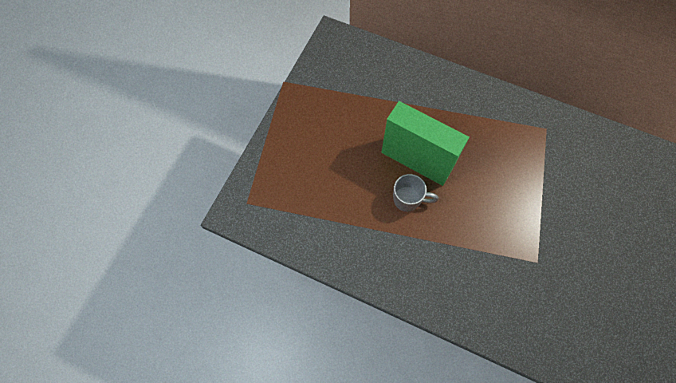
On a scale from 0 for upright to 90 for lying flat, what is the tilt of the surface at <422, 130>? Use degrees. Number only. 90
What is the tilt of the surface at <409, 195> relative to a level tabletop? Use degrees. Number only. 0
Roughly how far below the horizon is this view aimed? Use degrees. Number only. 69
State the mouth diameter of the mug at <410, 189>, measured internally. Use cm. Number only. 6.8
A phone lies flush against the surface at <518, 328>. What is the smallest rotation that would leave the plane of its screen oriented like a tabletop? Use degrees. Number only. 0
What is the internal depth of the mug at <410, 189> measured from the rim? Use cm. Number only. 6.1
